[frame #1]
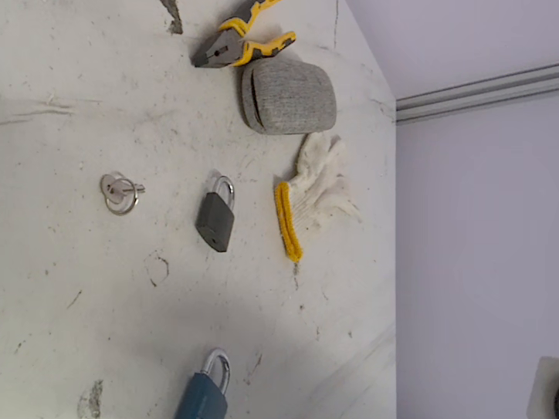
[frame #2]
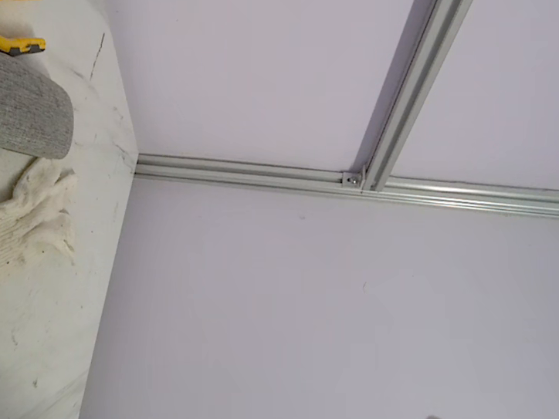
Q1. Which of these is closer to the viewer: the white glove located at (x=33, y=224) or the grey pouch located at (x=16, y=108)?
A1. The grey pouch

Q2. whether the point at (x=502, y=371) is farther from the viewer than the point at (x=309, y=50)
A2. Yes

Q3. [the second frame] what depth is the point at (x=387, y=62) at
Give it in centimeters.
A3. 71.3 cm

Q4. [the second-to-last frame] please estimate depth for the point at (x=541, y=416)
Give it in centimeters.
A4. 24.3 cm

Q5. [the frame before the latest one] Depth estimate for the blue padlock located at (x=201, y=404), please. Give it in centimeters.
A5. 32.5 cm

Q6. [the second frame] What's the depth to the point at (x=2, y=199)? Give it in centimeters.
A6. 38.0 cm

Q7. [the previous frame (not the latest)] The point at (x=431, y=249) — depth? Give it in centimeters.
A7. 90.0 cm

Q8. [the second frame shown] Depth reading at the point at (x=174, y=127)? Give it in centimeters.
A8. 82.8 cm

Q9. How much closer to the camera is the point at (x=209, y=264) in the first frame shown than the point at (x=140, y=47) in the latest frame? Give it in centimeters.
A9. 30.7 cm

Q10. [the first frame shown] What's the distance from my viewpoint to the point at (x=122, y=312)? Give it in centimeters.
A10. 28.4 cm

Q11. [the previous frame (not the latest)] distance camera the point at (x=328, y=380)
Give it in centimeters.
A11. 55.7 cm

